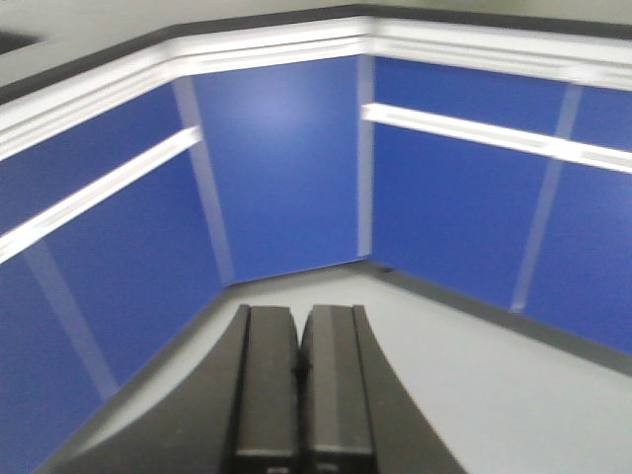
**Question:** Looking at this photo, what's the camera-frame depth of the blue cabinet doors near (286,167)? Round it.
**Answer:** 111 cm.

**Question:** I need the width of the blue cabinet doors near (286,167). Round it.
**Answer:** 34 cm.

